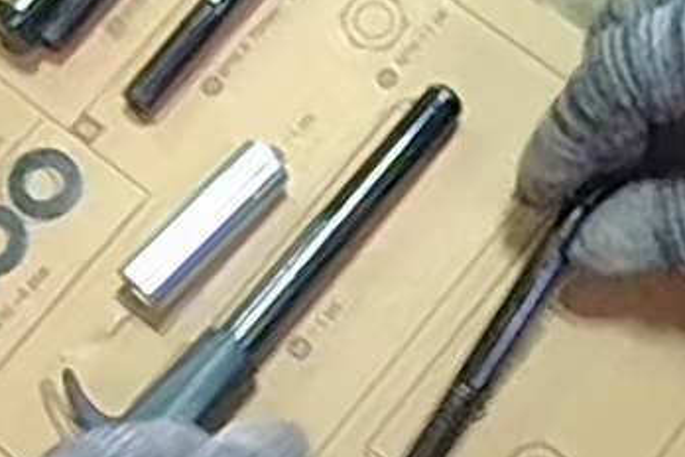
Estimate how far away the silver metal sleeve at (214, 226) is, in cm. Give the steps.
Edges: (130, 300), (279, 151)
Actual size ≈ 5.4 cm
Size in the image = √((279 − 130)² + (300 − 151)²) = 211 px
Focal length ≈ 1260 px
Depth = focal length × actual size ÷ size in the image = 1260 × 5.4 ÷ 211 = 32.2 cm
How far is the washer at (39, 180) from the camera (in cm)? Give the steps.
Edges: (5, 185), (83, 185)
Actual size ≈ 2.1 cm
Size in the image = 83 − 5 = 78 px
Depth = focal length × actual size ÷ size in the image = 1260 × 2.1 ÷ 78 = 33.9 cm
